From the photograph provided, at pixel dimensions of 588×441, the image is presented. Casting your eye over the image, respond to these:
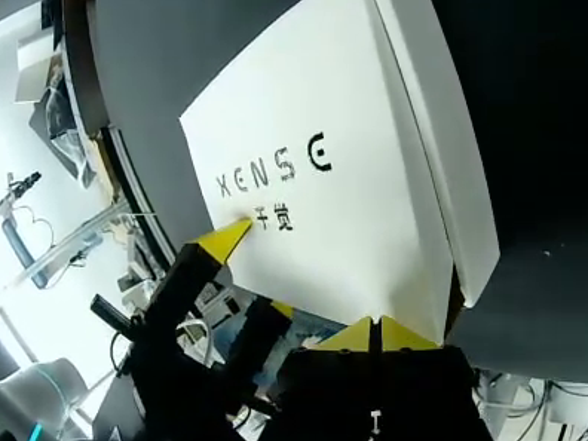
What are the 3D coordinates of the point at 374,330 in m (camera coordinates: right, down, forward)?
(0.026, 0.038, 0.099)

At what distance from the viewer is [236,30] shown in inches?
7.64

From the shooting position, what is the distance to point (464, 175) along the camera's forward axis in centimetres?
10.6

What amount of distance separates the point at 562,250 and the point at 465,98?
8.7 cm

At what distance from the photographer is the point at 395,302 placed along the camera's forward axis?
0.359 feet

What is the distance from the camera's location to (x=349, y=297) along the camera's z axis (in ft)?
0.434

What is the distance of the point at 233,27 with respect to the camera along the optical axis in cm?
19.5

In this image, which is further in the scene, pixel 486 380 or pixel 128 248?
pixel 128 248

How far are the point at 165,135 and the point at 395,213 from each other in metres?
0.390

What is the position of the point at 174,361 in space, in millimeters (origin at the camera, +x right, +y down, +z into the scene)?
(-80, 88, 174)

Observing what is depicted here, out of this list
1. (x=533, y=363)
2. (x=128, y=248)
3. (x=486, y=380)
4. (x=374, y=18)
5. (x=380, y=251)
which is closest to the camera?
(x=374, y=18)

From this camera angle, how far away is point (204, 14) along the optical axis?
0.702 feet

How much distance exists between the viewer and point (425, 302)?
0.100 m

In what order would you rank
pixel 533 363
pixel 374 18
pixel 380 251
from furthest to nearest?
1. pixel 533 363
2. pixel 380 251
3. pixel 374 18

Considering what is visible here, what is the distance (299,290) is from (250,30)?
170 millimetres

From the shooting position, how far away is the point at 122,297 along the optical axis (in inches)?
106.53

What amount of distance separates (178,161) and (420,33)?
14.55 inches

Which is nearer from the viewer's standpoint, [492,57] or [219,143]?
[492,57]

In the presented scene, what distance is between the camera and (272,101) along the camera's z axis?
0.422 feet

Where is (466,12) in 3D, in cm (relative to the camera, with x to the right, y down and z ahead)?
(6.4, -8.3, 8.9)

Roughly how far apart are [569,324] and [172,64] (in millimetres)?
406

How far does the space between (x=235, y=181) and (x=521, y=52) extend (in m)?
0.162

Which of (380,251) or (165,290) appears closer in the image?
(380,251)
